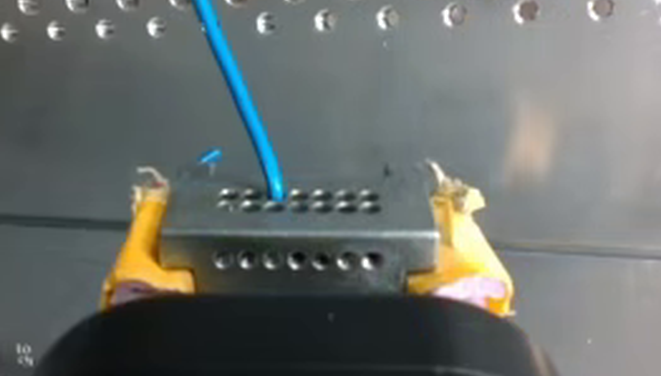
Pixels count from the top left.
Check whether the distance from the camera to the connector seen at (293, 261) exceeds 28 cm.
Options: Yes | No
No
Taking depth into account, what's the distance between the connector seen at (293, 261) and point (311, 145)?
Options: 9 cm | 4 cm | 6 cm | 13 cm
13 cm
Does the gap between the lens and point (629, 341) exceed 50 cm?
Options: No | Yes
No
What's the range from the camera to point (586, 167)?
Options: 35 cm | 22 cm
22 cm
